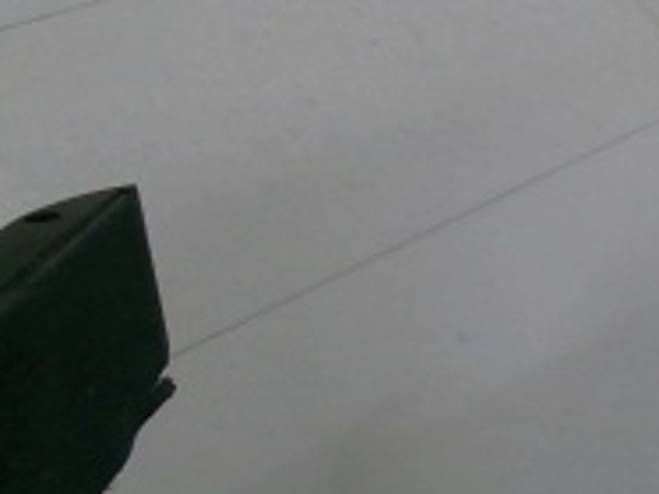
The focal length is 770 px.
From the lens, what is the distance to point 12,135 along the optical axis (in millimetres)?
176

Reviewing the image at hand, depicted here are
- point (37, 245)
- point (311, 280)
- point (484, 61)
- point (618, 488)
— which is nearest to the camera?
point (37, 245)

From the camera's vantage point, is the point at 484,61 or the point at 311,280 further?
the point at 484,61

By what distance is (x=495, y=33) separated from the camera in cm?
19.1

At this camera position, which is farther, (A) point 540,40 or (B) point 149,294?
(A) point 540,40

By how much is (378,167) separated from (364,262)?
2.5cm

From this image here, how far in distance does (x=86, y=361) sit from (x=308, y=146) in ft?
0.333

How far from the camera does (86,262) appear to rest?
0.079 m

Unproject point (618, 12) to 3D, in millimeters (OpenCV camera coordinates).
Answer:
(76, -63, 195)

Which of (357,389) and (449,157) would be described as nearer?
(357,389)

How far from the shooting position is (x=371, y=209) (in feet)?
0.536

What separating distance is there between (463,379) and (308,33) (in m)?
0.095

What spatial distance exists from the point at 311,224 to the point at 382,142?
0.026 meters

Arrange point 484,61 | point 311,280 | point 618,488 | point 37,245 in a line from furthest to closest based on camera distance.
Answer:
point 484,61 → point 311,280 → point 618,488 → point 37,245

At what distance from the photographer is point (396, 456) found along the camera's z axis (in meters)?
0.134

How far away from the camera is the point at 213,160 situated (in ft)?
0.562

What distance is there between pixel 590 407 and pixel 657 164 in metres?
0.064

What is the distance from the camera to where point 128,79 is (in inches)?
7.23

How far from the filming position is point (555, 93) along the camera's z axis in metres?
0.180

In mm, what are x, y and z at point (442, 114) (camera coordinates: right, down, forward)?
(26, -30, 177)

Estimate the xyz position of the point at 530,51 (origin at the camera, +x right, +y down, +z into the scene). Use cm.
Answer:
(5.0, -4.9, 18.8)

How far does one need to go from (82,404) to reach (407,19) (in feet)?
0.468

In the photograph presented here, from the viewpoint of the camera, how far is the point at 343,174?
0.553 ft
